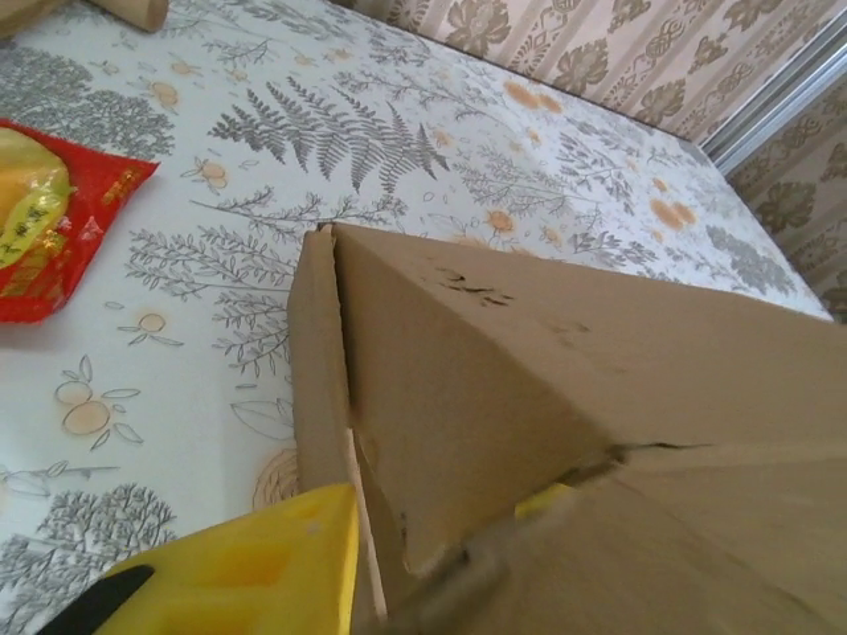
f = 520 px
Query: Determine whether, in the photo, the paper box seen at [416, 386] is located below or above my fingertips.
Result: above
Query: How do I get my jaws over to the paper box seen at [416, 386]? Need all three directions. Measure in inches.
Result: left by 0.2, then up by 0.1, then forward by 1.4
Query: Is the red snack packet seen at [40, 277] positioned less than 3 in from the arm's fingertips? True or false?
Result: false
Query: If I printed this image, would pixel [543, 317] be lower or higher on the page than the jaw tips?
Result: higher
